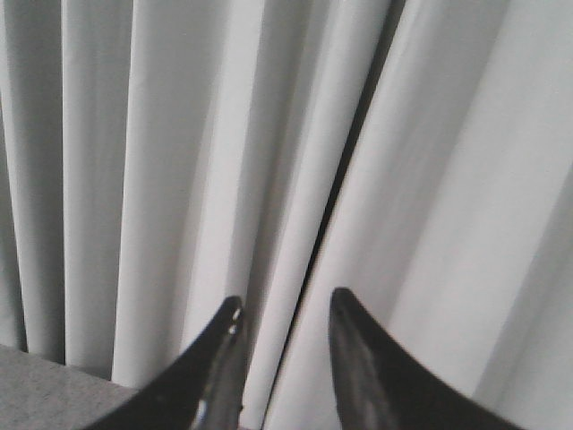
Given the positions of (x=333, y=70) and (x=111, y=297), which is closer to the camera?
(x=333, y=70)

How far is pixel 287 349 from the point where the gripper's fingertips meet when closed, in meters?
0.492

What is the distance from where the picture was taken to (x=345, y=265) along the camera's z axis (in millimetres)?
517

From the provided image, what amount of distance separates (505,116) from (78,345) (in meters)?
0.666

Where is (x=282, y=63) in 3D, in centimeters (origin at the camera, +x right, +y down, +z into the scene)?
(-0.1, -14.8, 46.2)

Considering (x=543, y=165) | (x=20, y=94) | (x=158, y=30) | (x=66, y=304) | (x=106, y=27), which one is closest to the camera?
(x=543, y=165)

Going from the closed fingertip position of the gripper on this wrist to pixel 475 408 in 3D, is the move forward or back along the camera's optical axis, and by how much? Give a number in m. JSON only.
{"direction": "back", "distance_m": 0.051}

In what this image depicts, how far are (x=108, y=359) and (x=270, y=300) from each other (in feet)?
1.115

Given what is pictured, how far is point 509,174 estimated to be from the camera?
0.459 m

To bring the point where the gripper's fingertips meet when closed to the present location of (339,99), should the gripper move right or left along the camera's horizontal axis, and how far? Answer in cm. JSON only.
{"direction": "right", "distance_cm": 5.5}

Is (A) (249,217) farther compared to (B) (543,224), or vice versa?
(A) (249,217)

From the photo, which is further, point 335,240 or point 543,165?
point 335,240

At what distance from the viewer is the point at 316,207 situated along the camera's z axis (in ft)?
1.645

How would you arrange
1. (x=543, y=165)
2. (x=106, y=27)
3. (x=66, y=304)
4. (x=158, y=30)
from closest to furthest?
(x=543, y=165) < (x=158, y=30) < (x=106, y=27) < (x=66, y=304)

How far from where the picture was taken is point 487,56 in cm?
45.2

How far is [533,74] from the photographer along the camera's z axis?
1.420 feet

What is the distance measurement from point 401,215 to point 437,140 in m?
0.094

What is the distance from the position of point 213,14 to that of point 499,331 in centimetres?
46.7

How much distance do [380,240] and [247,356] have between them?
44.2 cm

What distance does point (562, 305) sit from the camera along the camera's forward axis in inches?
19.85

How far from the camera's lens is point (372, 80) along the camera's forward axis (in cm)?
47.1

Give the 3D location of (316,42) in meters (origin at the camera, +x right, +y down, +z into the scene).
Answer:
(0.035, -0.172, 0.470)

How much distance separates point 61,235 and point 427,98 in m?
0.536

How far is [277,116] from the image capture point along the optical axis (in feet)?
1.604

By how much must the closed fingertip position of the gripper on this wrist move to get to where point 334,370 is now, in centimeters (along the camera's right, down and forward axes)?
(0.9, 0.8, -0.9)

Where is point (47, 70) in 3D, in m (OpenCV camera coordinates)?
(-0.295, -0.168, 0.557)

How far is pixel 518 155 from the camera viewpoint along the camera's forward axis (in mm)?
451
